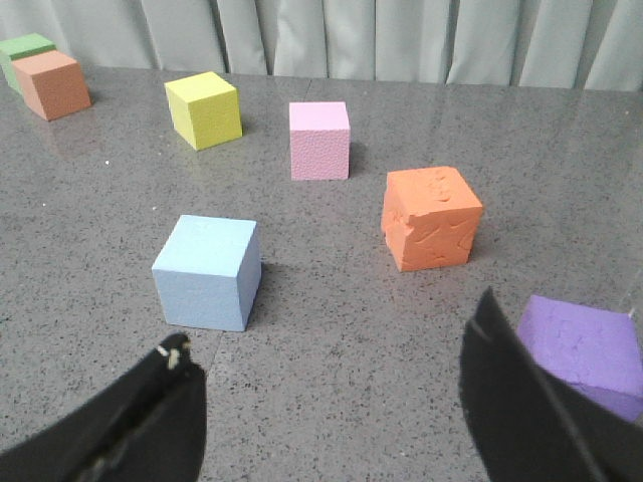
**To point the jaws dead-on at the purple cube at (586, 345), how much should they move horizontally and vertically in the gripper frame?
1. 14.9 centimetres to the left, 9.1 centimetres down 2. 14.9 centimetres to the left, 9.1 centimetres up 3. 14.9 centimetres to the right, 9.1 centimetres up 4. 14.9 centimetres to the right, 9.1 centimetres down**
4

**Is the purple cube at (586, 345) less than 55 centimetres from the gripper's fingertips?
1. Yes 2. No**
1

